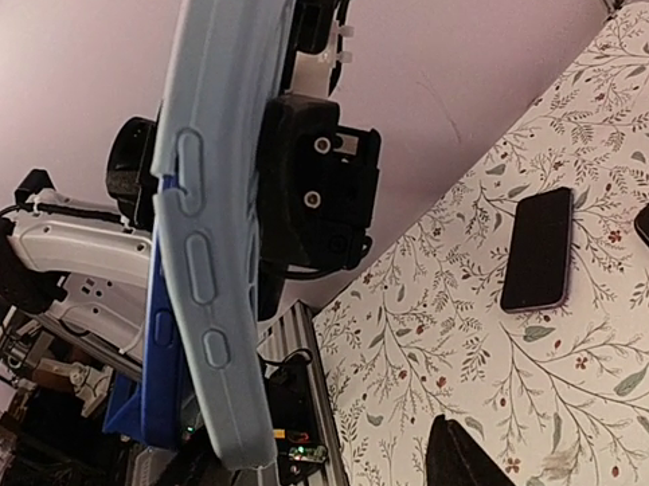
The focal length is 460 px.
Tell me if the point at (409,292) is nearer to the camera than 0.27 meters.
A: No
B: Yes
A: No
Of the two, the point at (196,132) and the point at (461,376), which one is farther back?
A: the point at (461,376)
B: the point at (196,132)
A: the point at (461,376)
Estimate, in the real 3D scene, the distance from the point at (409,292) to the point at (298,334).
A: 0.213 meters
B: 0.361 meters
A: 0.213 meters
